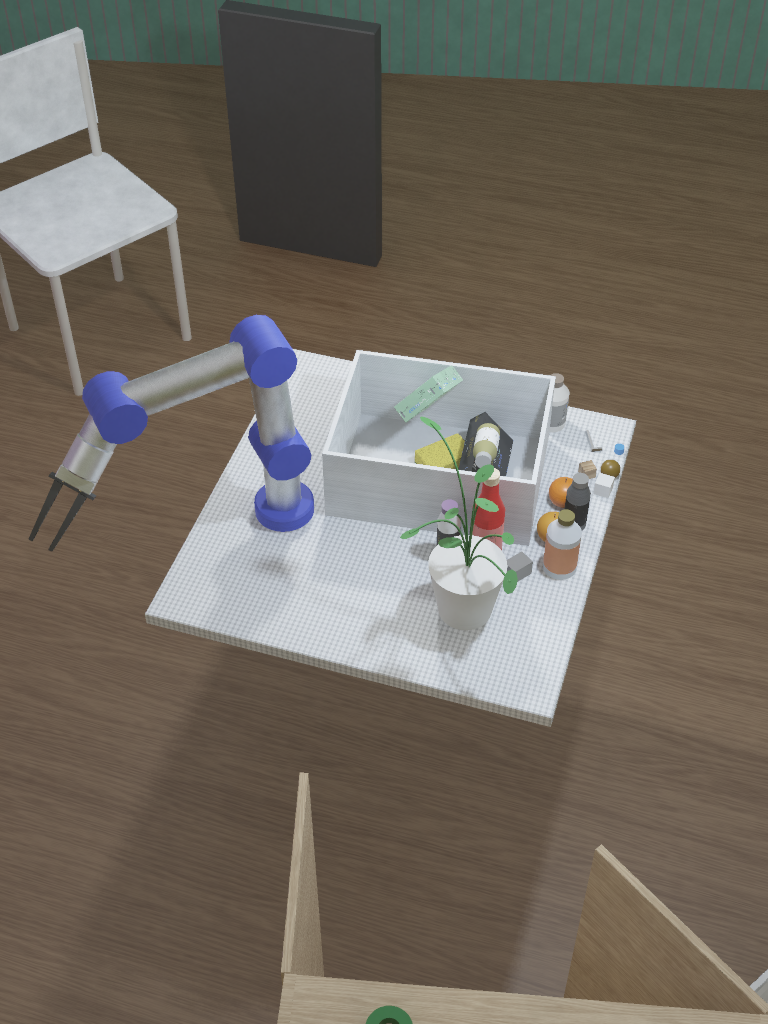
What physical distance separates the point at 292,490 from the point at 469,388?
429 millimetres

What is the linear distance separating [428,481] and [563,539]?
0.893 ft

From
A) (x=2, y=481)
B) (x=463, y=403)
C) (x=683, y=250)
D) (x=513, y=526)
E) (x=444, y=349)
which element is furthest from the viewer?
(x=683, y=250)

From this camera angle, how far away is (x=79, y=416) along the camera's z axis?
4064 millimetres

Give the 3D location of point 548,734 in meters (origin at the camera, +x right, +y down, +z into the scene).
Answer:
(0.387, 0.524, 3.321)

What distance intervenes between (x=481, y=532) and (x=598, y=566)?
45.78 inches

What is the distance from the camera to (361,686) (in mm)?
3416

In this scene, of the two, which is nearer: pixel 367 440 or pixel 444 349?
pixel 367 440

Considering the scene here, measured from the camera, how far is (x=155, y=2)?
521.7 centimetres

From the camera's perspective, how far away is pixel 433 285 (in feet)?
14.66

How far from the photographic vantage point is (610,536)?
3744mm

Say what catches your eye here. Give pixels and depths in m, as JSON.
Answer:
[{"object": "cube", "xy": [604, 485], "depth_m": 2.761}]

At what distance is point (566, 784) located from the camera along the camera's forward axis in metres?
3.23

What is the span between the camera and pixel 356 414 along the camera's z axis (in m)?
2.88

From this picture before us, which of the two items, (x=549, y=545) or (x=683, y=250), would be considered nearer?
(x=549, y=545)

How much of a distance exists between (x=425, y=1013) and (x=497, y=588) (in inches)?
30.64

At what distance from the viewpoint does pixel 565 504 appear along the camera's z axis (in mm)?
2691

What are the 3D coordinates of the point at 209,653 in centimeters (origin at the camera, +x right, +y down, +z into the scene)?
(-43.1, 34.9, 348.5)
